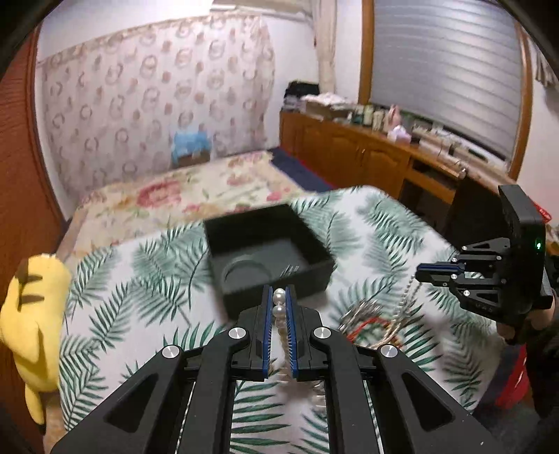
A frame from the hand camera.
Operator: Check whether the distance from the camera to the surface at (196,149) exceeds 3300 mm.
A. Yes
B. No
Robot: B
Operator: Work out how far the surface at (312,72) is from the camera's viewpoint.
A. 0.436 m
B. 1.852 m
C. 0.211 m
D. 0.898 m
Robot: B
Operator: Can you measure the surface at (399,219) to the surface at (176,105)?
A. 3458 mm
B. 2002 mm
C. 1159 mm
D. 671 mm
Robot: B
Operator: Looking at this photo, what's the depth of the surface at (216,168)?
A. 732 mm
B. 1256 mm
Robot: B
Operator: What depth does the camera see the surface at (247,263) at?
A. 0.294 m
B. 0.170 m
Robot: A
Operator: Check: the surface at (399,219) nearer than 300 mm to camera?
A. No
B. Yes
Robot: A
